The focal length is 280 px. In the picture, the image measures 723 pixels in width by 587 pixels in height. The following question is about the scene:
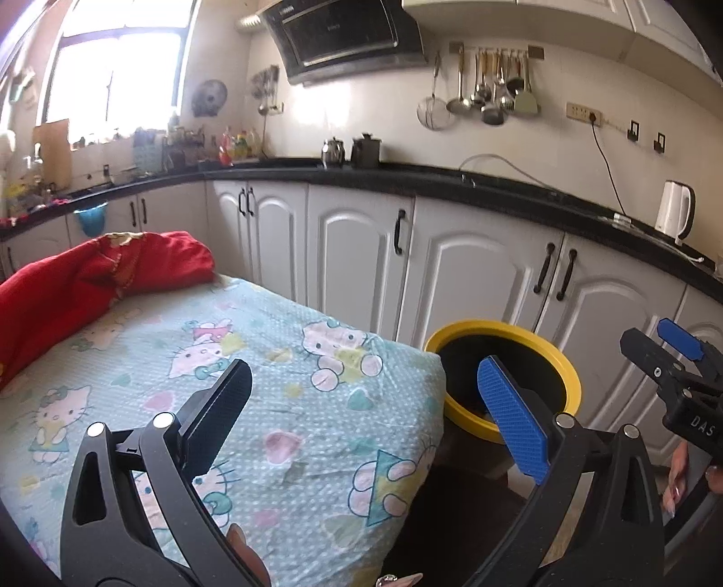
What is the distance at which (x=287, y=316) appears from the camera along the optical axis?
0.380 meters

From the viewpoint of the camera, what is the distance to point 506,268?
0.610 m

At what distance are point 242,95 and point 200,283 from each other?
204.9 cm

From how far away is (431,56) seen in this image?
925 millimetres

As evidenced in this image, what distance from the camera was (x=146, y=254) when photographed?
391 millimetres

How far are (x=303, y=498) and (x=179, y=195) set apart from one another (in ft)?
5.023

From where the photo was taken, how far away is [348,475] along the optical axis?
0.588ft

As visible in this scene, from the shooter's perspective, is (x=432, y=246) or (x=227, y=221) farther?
(x=227, y=221)

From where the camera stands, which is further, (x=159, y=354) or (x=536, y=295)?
(x=536, y=295)

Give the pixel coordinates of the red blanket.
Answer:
[90, 271]

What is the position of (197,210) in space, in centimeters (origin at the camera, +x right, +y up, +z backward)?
(-90.6, 43.0, -130.9)

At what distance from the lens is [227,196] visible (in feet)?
3.971

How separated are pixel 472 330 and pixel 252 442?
1.354 ft

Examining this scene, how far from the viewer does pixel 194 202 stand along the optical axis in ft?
4.202

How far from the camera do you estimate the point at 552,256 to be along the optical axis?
531 millimetres

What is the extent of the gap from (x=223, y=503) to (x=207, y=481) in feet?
0.078

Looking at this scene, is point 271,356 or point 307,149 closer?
point 271,356

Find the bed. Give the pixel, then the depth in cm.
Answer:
(315,407), 24.2 cm

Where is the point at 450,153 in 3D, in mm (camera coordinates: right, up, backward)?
(396, 596, -1087)
